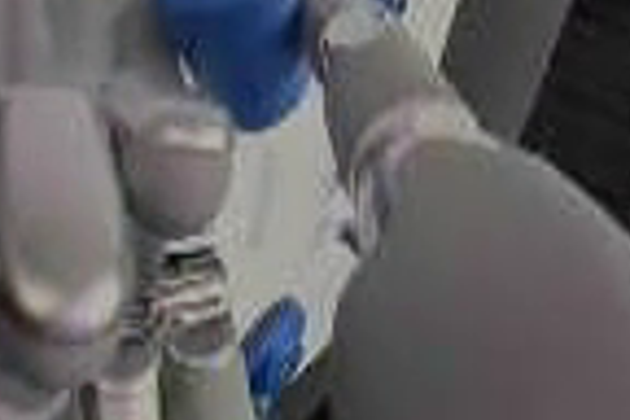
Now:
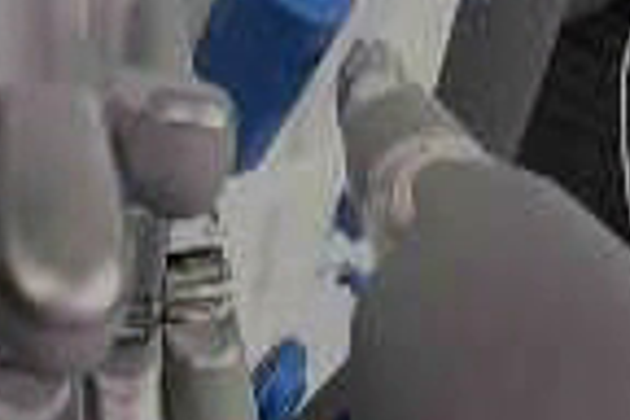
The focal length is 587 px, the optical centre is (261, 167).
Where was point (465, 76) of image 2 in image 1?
[481, 19]
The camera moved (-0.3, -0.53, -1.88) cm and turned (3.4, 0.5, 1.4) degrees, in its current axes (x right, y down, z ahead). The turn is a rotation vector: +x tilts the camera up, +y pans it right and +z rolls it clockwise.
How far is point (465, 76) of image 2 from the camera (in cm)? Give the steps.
Match in image 1: (481, 19)
Lens distortion: too large to triangulate
Depth by eye ≈ 42.6 cm
